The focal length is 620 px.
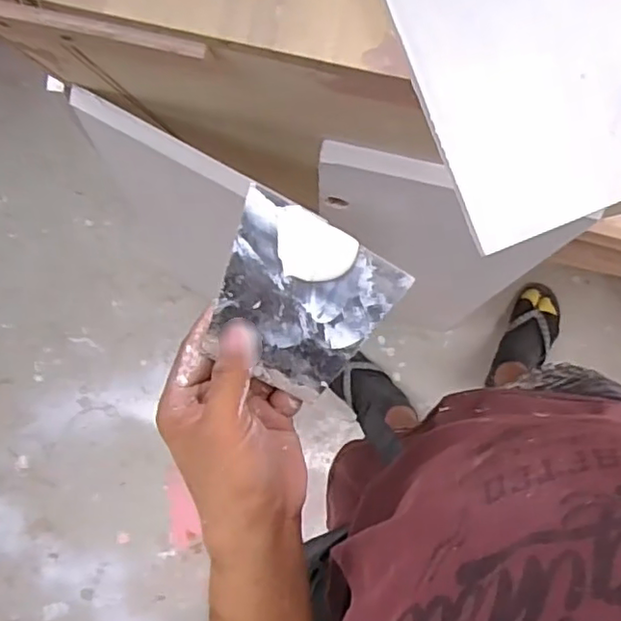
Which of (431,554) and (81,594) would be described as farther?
(81,594)

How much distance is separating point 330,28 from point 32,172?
3.602 ft

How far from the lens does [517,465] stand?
32.6 cm

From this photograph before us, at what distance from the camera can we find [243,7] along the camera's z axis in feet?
1.32

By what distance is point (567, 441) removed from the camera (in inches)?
13.04

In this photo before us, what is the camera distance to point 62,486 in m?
1.40

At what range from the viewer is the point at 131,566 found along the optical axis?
1.39m

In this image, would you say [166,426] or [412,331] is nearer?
[166,426]

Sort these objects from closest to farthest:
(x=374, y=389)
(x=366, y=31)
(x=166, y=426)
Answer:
(x=166, y=426) < (x=366, y=31) < (x=374, y=389)

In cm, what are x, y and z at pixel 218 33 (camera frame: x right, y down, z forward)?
(-5.8, -17.6, 40.3)

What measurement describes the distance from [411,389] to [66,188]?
855 mm

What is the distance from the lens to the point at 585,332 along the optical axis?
132.8cm

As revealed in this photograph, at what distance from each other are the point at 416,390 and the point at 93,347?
714 mm

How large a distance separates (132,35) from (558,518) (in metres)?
0.39

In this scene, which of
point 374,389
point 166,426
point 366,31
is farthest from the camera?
point 374,389

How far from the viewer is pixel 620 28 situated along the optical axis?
0.36m

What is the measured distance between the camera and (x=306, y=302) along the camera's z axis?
367mm

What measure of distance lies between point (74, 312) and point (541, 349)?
996mm

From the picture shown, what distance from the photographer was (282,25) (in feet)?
1.32

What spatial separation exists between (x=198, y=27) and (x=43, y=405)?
3.704 feet

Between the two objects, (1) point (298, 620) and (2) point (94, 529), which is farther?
(2) point (94, 529)

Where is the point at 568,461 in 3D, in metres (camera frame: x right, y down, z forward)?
(0.133, 0.078, 0.311)

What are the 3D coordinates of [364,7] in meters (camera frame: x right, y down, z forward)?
(0.035, -0.191, 0.398)
